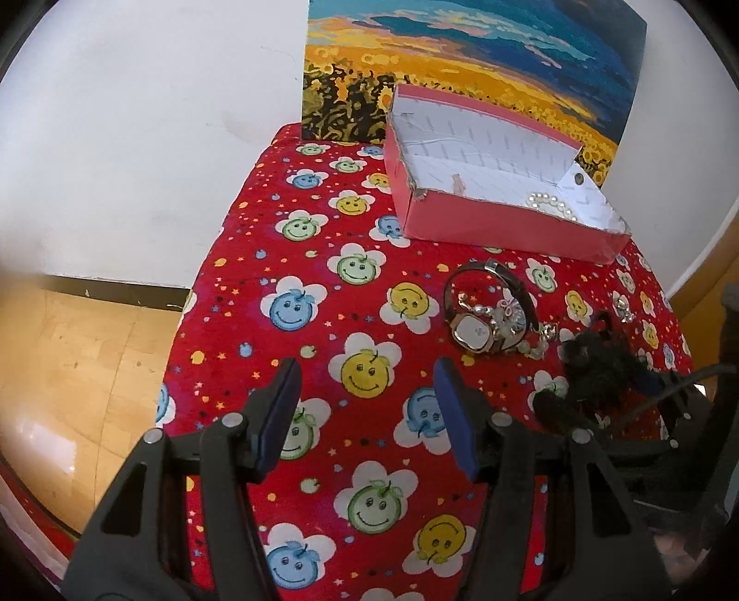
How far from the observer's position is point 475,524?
0.341 feet

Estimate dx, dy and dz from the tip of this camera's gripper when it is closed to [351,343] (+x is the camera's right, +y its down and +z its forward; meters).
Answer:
(-0.008, -0.007, 0.031)

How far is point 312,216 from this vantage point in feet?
0.733

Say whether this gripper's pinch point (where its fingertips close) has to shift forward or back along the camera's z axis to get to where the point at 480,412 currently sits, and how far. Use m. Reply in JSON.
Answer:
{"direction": "back", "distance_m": 0.051}

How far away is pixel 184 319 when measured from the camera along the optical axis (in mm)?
156

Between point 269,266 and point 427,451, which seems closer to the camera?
point 427,451

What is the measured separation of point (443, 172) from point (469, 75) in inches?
5.51

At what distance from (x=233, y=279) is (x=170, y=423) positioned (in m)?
0.102

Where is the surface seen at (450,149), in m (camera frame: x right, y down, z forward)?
(0.106, -0.181, 0.311)

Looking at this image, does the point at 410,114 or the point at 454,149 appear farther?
the point at 454,149

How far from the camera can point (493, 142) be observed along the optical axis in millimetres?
297

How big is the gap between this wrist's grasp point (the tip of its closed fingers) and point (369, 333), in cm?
3.9

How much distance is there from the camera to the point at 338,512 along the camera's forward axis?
0.106 metres

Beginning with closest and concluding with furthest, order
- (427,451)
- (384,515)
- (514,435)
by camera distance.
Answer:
(514,435), (384,515), (427,451)

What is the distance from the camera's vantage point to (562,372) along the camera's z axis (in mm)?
162

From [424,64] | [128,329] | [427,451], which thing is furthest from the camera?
[128,329]

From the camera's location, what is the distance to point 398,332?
170 millimetres

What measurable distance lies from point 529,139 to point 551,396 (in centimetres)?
31.8

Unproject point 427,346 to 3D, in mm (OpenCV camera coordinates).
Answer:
(37, 31, 167)

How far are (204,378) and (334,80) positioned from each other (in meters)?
0.330

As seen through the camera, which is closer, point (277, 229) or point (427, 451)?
point (427, 451)

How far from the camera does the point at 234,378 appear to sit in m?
0.140

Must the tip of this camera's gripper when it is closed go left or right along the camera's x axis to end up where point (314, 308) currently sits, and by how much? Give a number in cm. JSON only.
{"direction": "left", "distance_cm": 3.1}

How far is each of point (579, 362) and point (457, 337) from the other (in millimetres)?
90

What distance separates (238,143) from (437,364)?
0.436m

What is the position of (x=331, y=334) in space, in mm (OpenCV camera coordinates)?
(-20, 23, 164)

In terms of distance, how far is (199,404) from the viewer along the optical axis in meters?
0.128
